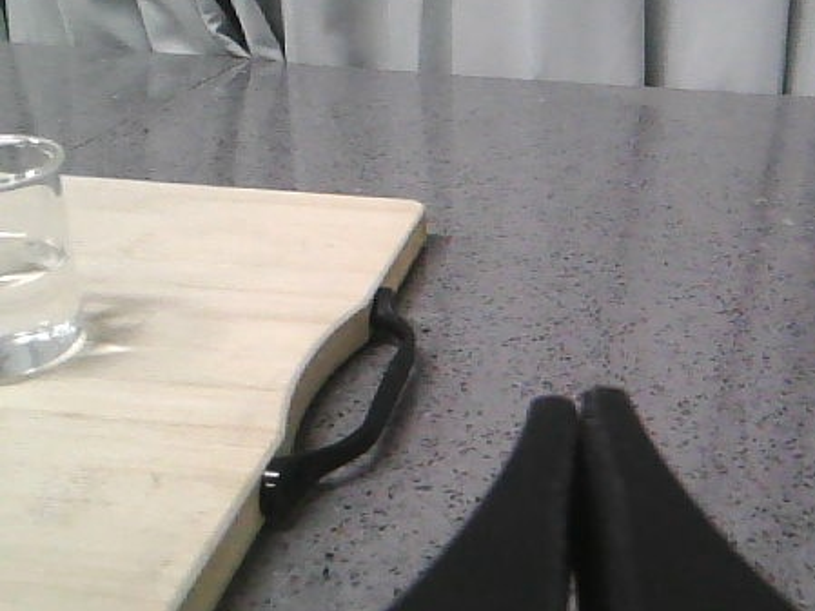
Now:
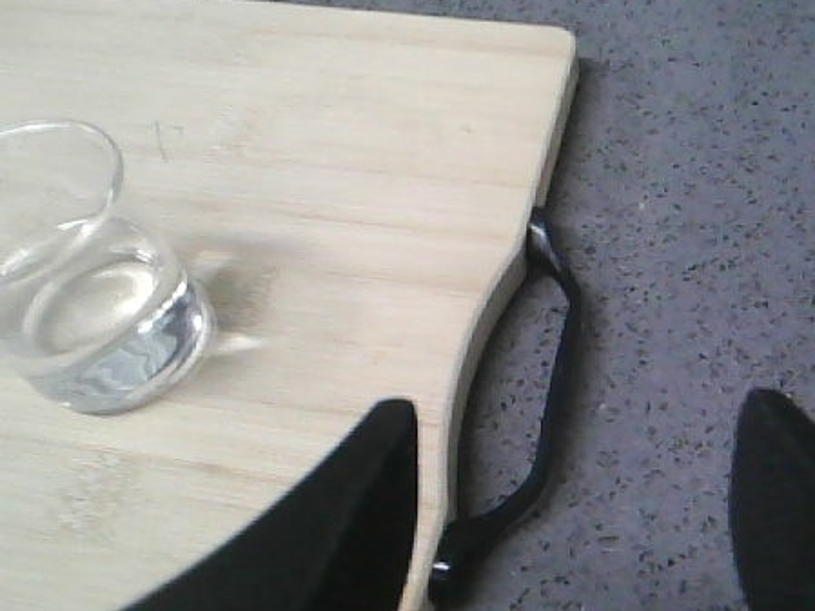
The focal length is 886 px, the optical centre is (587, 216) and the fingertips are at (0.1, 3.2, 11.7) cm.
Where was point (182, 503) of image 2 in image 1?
[41, 434]
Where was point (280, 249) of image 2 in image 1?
[159, 302]
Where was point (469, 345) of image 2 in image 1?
[316, 353]
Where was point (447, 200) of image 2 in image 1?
[308, 278]
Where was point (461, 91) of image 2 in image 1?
[328, 227]
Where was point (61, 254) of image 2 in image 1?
out of view
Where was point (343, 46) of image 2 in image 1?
[232, 204]
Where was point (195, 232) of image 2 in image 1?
[86, 293]
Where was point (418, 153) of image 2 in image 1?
[286, 256]
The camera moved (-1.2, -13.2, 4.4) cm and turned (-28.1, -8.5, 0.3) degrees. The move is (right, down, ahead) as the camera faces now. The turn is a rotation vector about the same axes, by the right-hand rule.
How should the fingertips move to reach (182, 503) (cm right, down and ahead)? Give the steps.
Match in image 1: (41, 434)
Lens distortion: small
With the camera's turn undone = (41, 434) rotated by (28.1, 8.5, -0.3) degrees = (209, -8)
Parallax in y = -8 − 503 = -511 px
Pixels from centre = -8 − 216 = -224 px
Depth = (focal length × move down − pixels from centre × move ahead) / parallax = (886 × (-13.2) − (-224) × 4.4) / (-511) = (-11695.2 − (-985.6)) / (-511) = -10709.6 / (-511) = 21.0 cm
Right of the camera ≈ -9.4 cm
Down from the camera ≈ 6.7 cm
Offset = (right, down, depth) − fingertips = (-9.4, 6.7, 21.0) − (0.1, 3.2, 11.7) = (-9.5, 3.5, 9.3) cm
Between the fingers? no
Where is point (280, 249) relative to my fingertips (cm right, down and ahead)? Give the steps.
Match in image 1: (159, 302)
Lens distortion: small
With the camera's turn undone = (159, 302) rotated by (28.1, 8.5, -0.3) degrees = (288, -142)
Parallax in y = -142 − 249 = -391 px
Pixels from centre = -142 − 216 = -358 px
Depth = (focal length × move down − pixels from centre × move ahead) / parallax = (886 × (-13.2) − (-358) × 4.4) / (-391) = (-11695.2 − (-1575.2)) / (-391) = -10120 / (-391) = 25.9 cm
Right of the camera = (x − centre x) × depth / focal length = (280 − 587) × 25.9 / 886 = -9.0 cm
Down from the camera = (y − centre y) × depth / focal length = (249 − 216) × 25.9 / 886 = 1.0 cm
Offset = (right, down, depth) − fingertips = (-9.0, 1.0, 25.9) − (0.1, 3.2, 11.7) = (-9.1, -2.2, 14.2) cm
Between the fingers? no
